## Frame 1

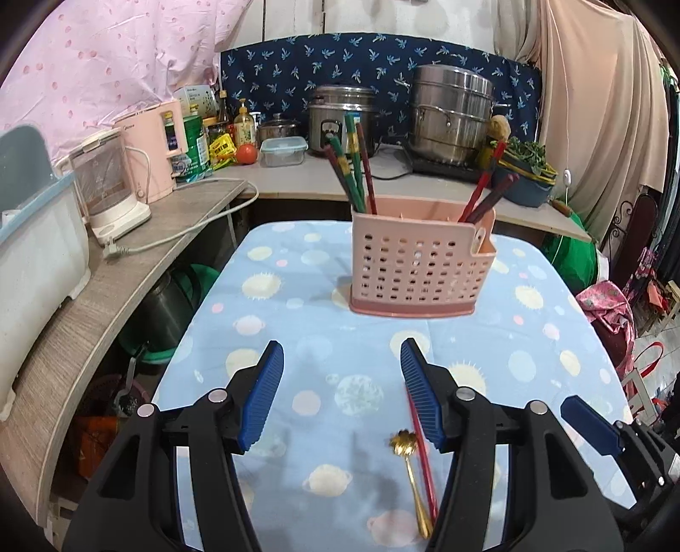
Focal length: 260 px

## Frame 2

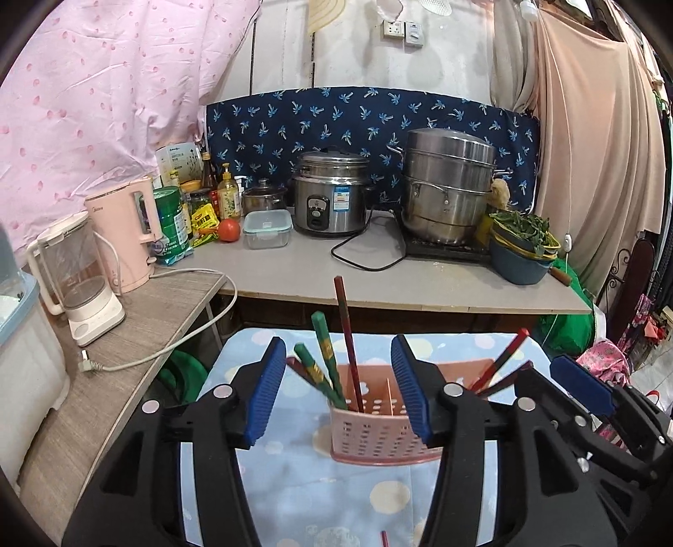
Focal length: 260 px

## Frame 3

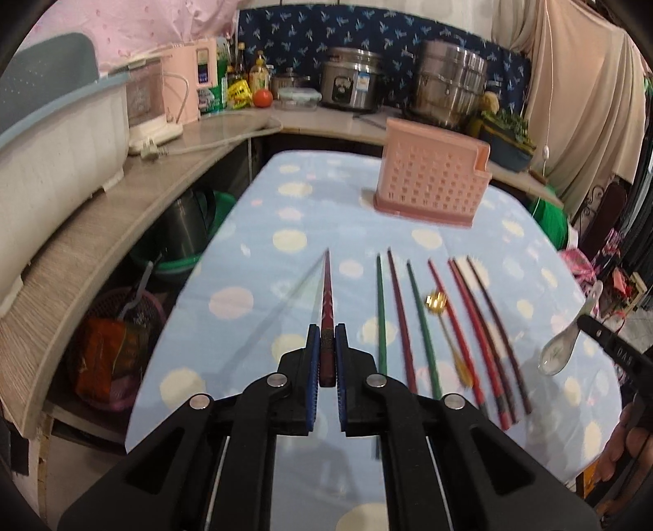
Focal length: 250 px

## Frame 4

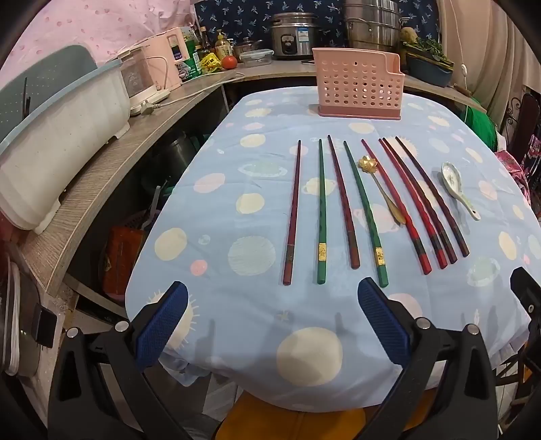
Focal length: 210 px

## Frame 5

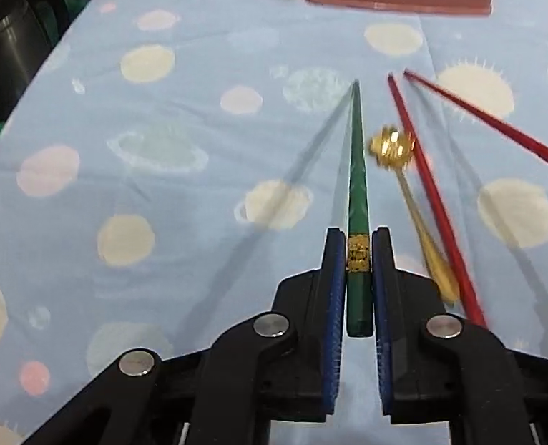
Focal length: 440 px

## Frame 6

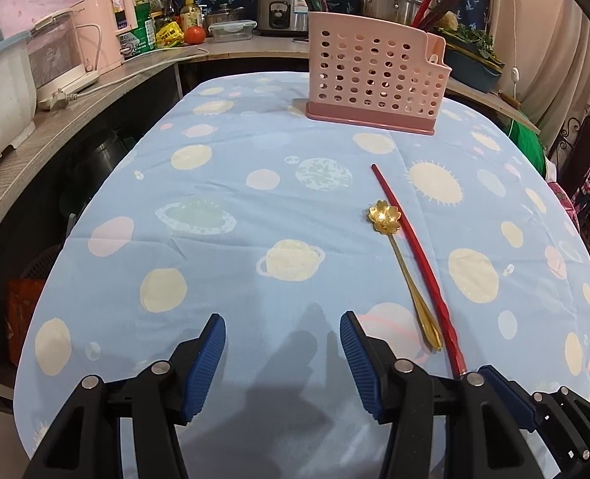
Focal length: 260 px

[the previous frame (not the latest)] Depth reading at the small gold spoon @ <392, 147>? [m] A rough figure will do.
0.26
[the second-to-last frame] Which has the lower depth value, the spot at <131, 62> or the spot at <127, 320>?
spot at <127, 320>
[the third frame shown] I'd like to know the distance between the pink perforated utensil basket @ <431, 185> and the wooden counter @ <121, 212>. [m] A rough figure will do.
0.45
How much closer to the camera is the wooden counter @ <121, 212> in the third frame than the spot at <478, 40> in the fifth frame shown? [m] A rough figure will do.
0.09
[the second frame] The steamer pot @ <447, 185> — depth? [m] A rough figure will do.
0.61
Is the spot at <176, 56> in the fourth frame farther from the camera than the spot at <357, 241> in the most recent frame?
yes
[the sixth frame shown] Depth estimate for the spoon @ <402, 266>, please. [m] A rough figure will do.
0.17
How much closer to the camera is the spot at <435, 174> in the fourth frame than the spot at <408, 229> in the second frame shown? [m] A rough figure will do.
0.53
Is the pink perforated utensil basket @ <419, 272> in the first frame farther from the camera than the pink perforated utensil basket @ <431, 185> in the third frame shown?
no
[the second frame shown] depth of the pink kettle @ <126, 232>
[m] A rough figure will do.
0.44
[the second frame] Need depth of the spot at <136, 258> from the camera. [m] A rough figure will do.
0.48
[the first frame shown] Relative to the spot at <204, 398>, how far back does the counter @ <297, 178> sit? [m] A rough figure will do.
0.60
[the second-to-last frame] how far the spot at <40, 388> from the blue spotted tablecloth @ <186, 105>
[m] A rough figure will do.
0.21
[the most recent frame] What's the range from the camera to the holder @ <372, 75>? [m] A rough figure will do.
0.25
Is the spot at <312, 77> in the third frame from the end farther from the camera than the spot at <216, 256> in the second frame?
no
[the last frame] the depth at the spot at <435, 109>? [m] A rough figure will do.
0.28
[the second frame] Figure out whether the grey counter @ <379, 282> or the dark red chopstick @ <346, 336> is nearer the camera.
dark red chopstick
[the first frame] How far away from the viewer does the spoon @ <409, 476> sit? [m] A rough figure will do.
0.19
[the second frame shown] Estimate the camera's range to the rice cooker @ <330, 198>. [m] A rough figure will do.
0.74
